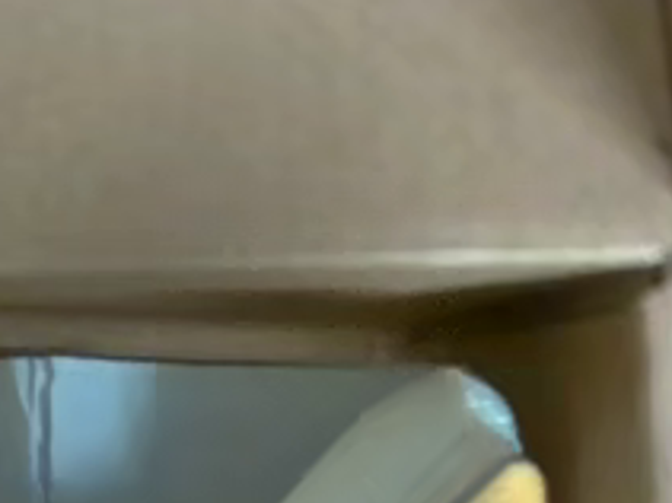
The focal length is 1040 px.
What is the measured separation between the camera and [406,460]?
0.079 metres

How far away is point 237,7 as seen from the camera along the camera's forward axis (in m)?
0.091

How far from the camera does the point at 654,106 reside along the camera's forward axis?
9.5 centimetres

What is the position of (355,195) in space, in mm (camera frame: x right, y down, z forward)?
(1, -4, 88)

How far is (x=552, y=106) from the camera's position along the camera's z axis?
0.306 ft

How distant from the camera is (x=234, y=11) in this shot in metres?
0.091

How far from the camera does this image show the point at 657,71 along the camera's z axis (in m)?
0.096

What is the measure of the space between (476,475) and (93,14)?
4.9 centimetres

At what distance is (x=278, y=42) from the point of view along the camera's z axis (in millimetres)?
91

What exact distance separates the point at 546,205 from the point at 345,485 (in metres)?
0.030

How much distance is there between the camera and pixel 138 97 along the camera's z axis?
8.7 cm

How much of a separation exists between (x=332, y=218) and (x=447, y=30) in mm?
20

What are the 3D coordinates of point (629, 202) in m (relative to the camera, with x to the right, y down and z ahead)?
(0.024, -0.004, 0.092)

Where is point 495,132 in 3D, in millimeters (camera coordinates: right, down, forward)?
(13, -10, 92)

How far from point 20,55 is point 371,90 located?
0.030 meters

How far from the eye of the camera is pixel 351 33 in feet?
0.302
